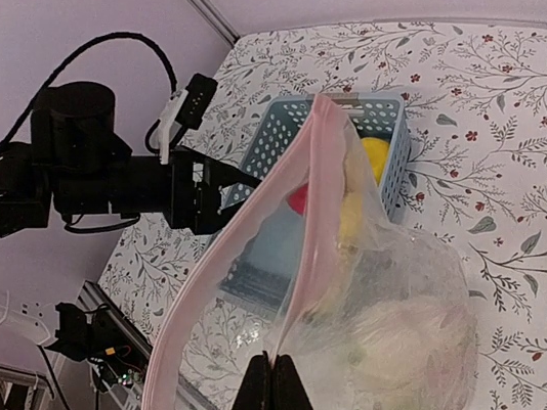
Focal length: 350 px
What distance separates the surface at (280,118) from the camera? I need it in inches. 20.4
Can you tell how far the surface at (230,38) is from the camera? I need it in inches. 34.0
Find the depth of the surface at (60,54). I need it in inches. 22.6
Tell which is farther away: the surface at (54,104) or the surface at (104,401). surface at (104,401)
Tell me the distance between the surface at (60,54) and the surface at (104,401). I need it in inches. 27.3
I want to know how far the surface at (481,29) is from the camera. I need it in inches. 17.7
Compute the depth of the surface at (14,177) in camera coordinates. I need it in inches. 9.8
